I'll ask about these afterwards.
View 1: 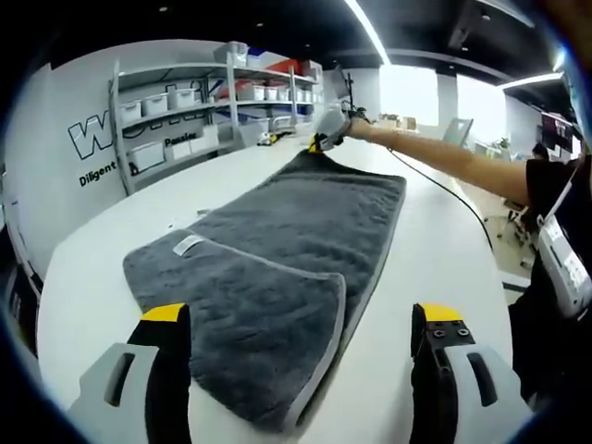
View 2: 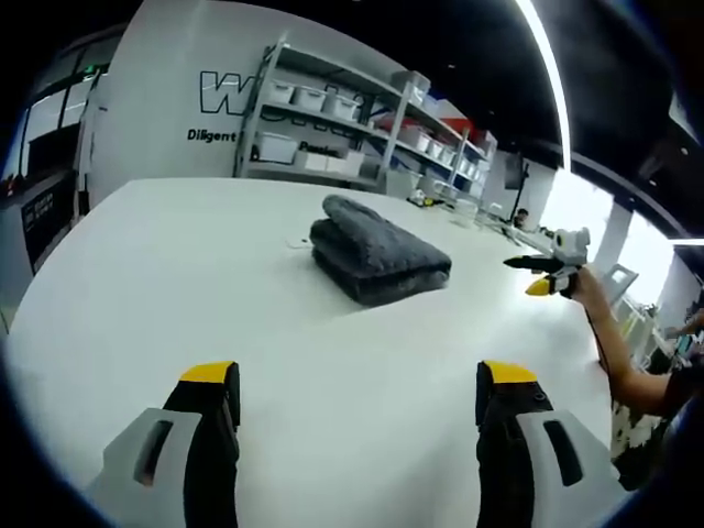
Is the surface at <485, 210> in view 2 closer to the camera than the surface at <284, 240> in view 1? no
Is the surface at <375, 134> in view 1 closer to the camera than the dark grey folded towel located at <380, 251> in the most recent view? no
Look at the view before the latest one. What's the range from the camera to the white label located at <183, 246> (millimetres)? 273mm
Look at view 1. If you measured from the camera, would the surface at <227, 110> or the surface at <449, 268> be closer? the surface at <449, 268>
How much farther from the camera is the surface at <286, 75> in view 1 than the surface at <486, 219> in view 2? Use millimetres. 1515mm
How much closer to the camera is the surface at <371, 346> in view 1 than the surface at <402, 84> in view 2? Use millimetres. 2117mm
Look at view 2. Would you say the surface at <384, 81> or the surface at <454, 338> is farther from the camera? the surface at <384, 81>
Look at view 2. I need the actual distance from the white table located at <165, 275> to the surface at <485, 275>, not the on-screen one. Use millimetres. 605mm
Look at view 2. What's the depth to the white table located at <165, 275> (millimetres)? 201mm
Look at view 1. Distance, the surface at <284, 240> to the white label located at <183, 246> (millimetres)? 164mm
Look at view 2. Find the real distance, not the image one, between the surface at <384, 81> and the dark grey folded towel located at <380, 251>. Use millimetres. 3447mm
